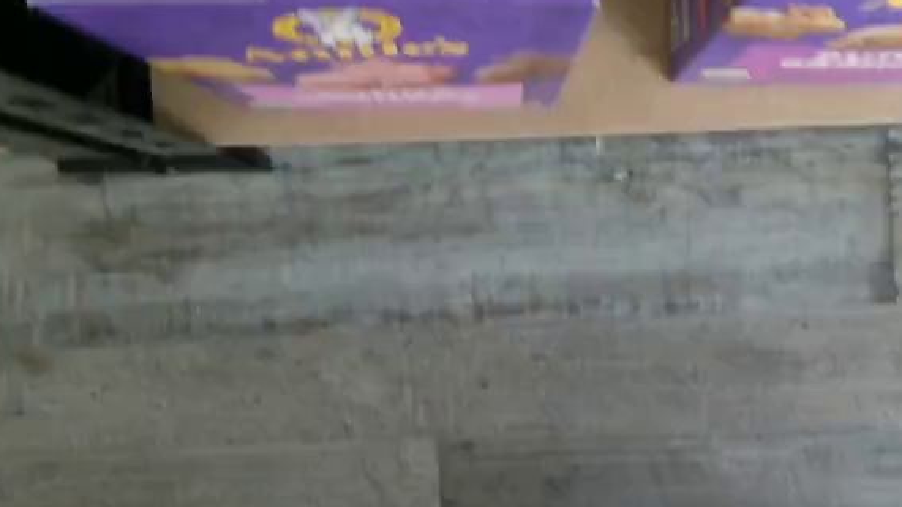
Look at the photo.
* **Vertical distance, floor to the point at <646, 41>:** 0.072 m
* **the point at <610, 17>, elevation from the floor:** 0.072 m
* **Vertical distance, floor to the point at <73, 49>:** 0.142 m
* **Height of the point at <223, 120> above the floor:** 0.075 m
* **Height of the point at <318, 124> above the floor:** 0.075 m
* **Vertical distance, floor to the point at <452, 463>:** 0.000 m
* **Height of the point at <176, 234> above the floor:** 0.000 m
